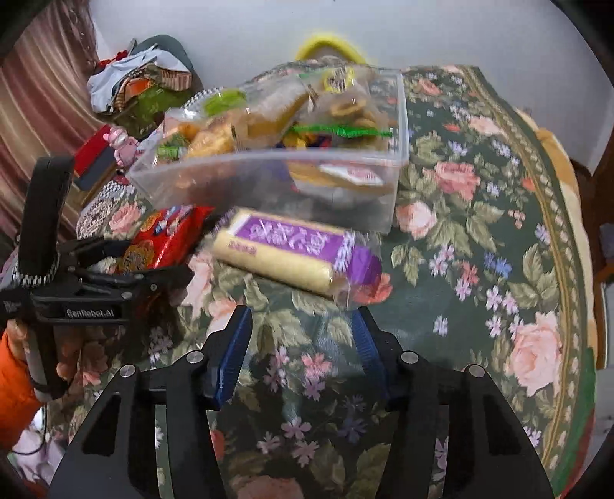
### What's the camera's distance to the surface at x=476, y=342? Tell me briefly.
Roughly 103 mm.

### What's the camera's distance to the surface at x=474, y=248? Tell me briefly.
Roughly 133 mm.

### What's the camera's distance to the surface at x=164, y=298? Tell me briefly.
Roughly 170 mm.

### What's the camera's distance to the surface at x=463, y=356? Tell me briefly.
Roughly 102 mm.

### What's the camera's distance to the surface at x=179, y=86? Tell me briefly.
Roughly 1071 mm.

